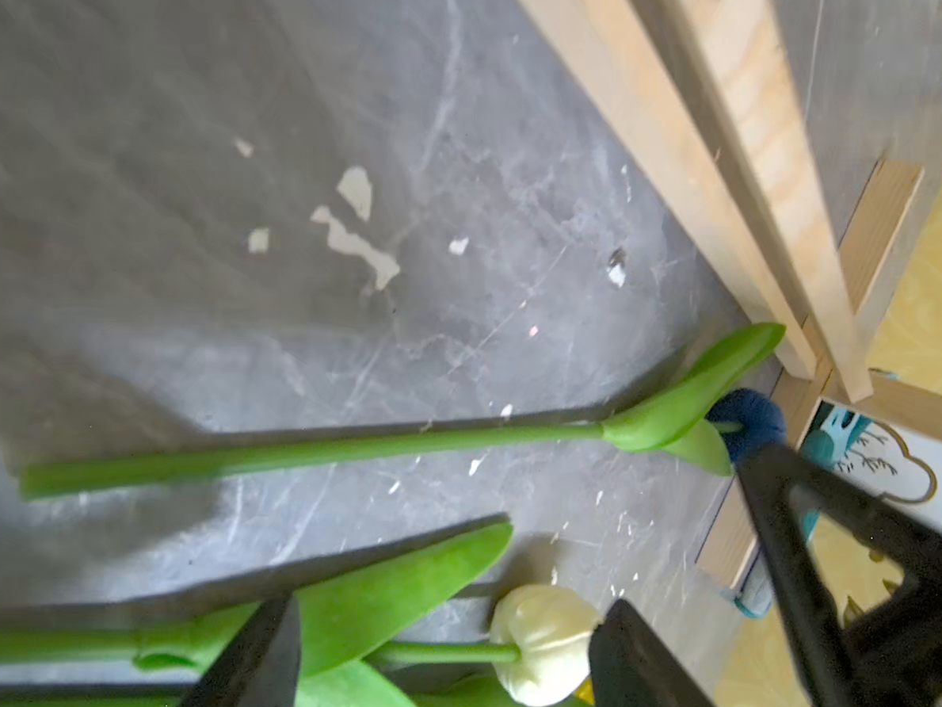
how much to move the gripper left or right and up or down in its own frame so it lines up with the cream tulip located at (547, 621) Move 3.6 centimetres right and 7.1 centimetres down.
